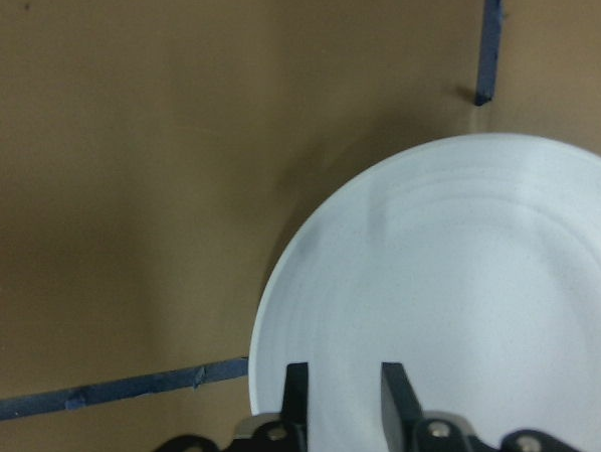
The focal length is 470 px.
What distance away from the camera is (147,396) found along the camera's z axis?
0.21 metres

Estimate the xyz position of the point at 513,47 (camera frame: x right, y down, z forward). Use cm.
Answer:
(9.5, -8.0, 20.7)

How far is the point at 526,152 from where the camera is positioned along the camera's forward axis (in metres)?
0.19

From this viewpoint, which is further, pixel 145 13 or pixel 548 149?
pixel 548 149

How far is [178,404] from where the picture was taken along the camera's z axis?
21.4cm

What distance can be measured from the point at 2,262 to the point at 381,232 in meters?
0.15

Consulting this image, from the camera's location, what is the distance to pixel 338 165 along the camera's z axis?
201mm

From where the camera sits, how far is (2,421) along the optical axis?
0.19m

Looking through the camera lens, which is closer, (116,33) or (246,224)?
(116,33)

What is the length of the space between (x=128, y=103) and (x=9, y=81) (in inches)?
1.51

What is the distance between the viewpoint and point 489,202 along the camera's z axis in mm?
209

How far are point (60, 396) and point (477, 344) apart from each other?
192 millimetres

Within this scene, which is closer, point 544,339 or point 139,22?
point 139,22

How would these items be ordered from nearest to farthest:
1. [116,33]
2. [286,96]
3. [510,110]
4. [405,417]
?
[405,417] < [116,33] < [286,96] < [510,110]

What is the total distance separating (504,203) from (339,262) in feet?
0.26

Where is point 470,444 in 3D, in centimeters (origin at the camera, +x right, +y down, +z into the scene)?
(4.0, 5.1, 10.9)

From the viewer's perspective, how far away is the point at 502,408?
0.764 feet

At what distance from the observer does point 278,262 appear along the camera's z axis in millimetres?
190

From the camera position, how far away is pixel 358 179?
18.9cm

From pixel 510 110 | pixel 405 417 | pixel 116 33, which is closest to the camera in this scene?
pixel 405 417

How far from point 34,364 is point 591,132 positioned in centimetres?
27.8

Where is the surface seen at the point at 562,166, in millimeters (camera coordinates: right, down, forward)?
(112, -25, 197)

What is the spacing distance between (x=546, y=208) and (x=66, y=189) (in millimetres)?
202
